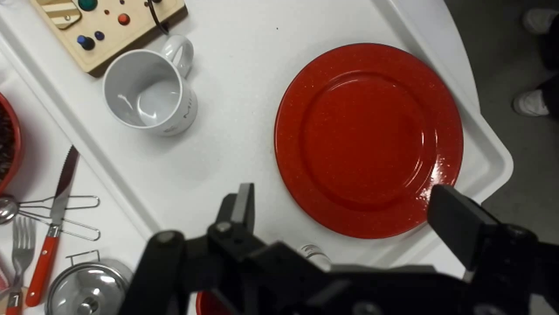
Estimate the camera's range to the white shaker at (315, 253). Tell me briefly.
The camera is 39.6 centimetres from the white shaker at (315, 253).
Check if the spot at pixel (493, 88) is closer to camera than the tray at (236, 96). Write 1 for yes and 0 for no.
0
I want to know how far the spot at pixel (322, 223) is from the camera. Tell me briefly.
Close to 41.8 centimetres.
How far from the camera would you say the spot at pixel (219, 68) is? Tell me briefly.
It's roughly 44.4 centimetres from the lens.
